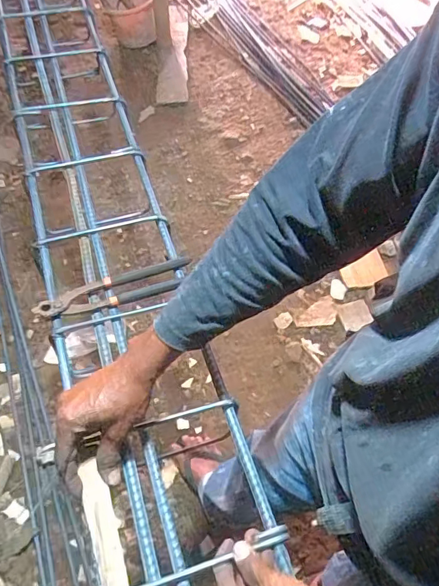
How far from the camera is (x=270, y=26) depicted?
2088mm

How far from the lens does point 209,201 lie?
1.64m

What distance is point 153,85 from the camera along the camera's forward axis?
1.94 meters

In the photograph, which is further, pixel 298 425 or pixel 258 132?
pixel 258 132

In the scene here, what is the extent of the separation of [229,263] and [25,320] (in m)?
1.17

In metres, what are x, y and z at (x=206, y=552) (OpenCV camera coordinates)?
(-0.031, 0.616, 1.165)

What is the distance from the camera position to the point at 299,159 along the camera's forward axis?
0.41m

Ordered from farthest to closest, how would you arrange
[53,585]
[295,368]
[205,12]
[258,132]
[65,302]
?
[205,12] > [258,132] > [295,368] > [53,585] > [65,302]

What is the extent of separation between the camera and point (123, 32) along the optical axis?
5.980ft

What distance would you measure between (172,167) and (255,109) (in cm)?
42.1

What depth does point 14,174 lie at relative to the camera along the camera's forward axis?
5.686 feet

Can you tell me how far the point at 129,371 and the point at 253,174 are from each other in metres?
1.33

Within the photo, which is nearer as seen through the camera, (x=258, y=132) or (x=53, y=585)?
(x=53, y=585)

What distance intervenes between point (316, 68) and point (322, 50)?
0.13m

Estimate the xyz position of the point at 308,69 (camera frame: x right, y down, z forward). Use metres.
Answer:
(0.389, -0.980, 1.985)

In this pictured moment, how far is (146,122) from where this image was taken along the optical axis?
1.77 m

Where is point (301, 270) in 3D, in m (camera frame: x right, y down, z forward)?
(0.080, -0.024, 0.461)

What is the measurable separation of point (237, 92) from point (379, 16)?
94.6 cm

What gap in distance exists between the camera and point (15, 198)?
1.65m

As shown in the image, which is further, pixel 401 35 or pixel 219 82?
pixel 401 35

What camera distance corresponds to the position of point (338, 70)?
1.98 meters

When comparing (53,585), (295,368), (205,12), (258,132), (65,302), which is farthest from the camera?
(205,12)

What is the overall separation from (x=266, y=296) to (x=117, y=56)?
1.72 meters
